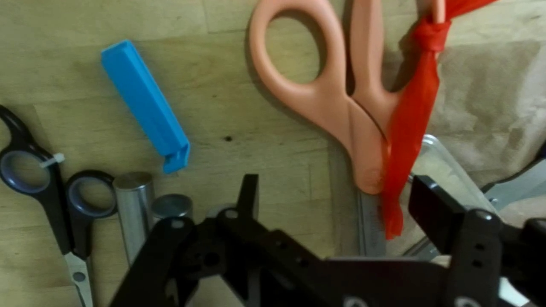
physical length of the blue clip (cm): 6
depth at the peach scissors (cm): 15
